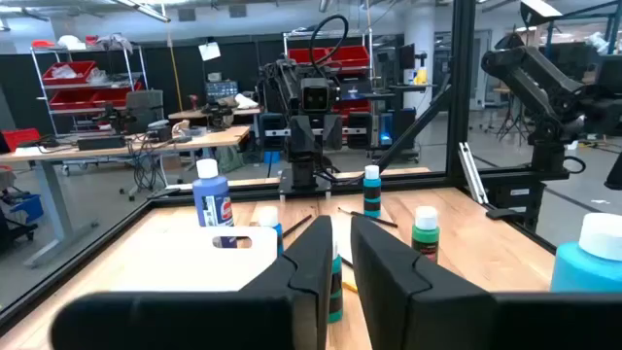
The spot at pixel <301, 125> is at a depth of 0.515 metres.
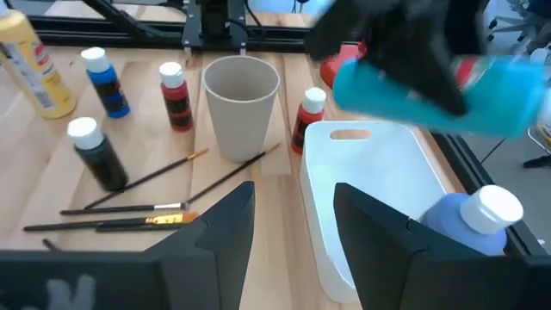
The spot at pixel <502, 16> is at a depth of 2.827 metres.
